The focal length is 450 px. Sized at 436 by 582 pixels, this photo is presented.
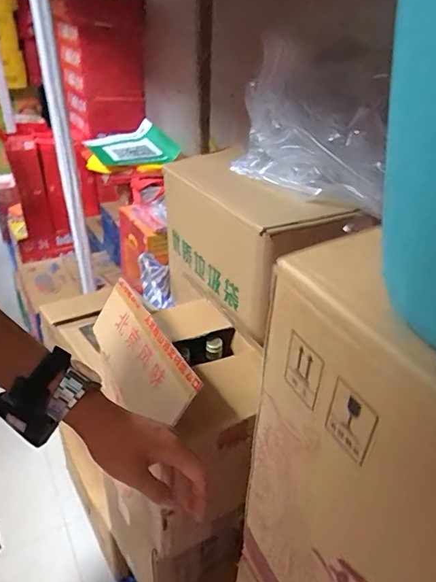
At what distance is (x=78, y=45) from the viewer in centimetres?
168.1

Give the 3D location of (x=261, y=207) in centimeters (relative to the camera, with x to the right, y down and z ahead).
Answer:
(8.2, -15.8, 84.5)

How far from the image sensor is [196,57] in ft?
4.086

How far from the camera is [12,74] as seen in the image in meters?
2.364

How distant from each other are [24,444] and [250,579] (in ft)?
4.188

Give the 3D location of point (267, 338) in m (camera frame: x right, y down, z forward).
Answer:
(0.032, 0.030, 0.287)

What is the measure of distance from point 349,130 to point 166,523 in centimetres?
67.1

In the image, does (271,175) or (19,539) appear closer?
(271,175)

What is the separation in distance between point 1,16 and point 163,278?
2.010 meters

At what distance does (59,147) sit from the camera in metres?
1.193

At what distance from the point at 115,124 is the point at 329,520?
188.3 centimetres

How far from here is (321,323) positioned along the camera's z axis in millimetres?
225

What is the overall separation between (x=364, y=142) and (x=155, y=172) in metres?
0.782

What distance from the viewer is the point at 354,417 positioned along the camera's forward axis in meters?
0.221

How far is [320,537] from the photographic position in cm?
28.6

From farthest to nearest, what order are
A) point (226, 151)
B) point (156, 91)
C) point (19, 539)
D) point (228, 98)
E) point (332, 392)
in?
point (156, 91), point (19, 539), point (228, 98), point (226, 151), point (332, 392)

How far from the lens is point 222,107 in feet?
4.107

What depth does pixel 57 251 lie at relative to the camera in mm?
2059

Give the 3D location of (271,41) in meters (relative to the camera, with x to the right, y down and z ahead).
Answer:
(0.098, -0.451, 0.795)

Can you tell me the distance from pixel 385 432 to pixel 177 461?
31.4 cm

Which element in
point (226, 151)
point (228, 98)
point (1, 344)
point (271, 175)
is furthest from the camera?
point (228, 98)

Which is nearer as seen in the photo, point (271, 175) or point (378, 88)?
point (378, 88)

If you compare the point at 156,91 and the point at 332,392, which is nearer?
the point at 332,392
